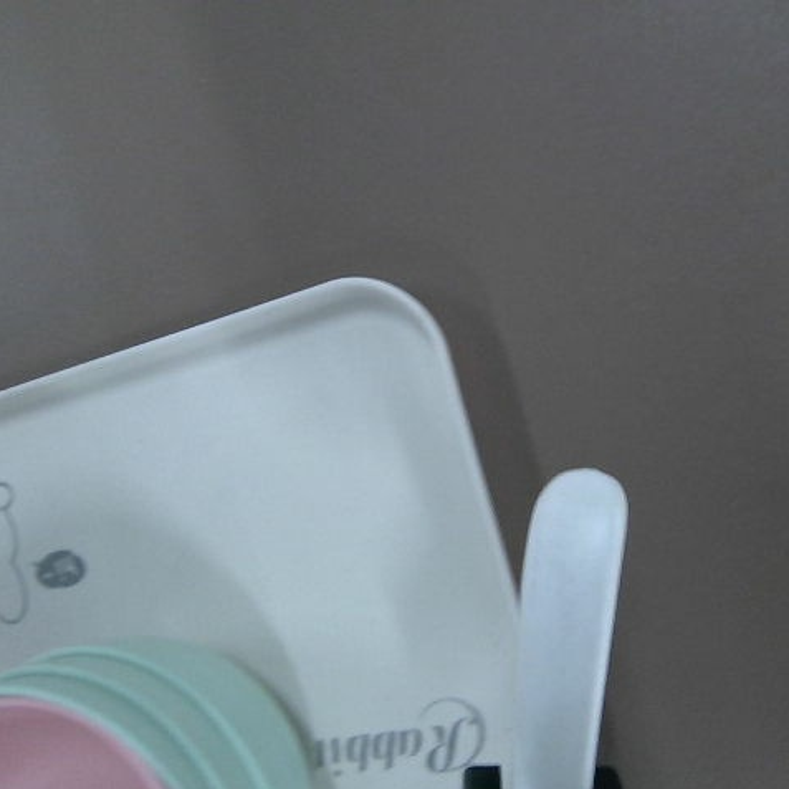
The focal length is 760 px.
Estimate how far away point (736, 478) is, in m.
0.24
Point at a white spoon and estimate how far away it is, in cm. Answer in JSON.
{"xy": [574, 553], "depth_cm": 11.1}
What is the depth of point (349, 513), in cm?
28.4
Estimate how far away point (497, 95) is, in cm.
25.6
